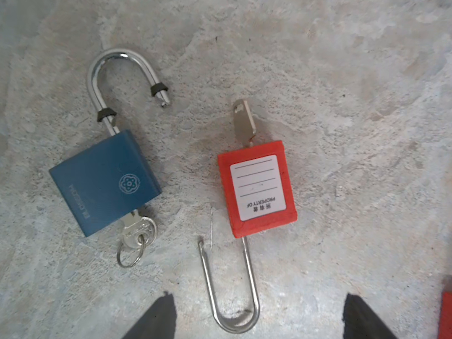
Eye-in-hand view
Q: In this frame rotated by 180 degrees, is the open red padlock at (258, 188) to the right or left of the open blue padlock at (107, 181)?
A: left
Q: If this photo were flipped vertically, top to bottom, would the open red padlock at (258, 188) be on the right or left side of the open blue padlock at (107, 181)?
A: right
